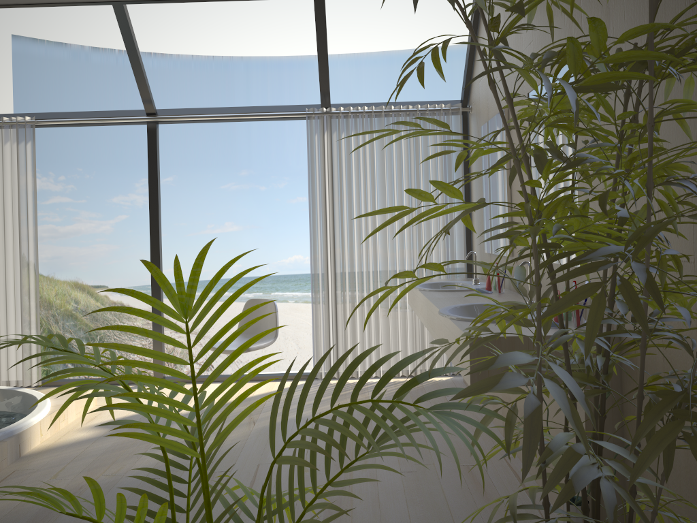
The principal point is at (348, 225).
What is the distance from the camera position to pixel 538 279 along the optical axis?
936 mm

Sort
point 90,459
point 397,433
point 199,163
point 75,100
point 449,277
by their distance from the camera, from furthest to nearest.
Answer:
point 199,163
point 75,100
point 449,277
point 90,459
point 397,433

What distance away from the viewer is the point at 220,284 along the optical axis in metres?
14.8

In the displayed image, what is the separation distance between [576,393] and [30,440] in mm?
3423

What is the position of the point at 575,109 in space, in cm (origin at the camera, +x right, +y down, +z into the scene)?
(27, -14, 73)

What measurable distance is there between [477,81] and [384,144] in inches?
32.4

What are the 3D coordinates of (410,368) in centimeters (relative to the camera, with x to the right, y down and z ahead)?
(48, 111, 465)

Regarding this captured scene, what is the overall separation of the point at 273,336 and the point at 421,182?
160cm

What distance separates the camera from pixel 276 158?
15.0m

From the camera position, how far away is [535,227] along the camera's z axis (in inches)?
32.6

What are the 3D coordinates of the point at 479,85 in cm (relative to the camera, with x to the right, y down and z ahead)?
(93, -99, 428)

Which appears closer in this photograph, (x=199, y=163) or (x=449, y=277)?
(x=449, y=277)

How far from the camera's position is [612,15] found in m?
2.10

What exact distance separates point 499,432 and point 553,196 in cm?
276

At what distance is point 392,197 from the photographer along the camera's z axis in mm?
4596

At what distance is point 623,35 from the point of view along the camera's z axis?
27.9 inches

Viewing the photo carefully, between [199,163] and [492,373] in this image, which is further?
[199,163]

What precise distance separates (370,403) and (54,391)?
2996 millimetres

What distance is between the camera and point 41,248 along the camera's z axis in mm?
13146

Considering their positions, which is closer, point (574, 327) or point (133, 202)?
point (574, 327)

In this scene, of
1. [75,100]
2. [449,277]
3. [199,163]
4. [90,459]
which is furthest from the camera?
[199,163]

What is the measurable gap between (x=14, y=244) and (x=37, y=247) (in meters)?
0.16

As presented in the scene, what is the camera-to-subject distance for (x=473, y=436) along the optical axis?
0.98m
